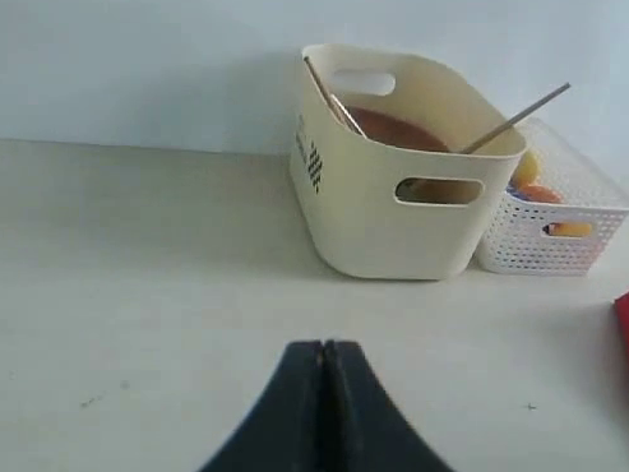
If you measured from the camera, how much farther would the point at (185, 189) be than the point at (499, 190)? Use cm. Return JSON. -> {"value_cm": 10.5}
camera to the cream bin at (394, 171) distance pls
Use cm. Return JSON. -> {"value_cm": 49.5}
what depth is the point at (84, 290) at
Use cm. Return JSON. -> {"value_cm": 49.7}
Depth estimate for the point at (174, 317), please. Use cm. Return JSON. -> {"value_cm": 49.0}
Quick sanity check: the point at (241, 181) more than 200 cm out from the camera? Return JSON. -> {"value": false}
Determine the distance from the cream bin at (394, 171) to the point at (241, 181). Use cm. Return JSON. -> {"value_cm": 22.9}
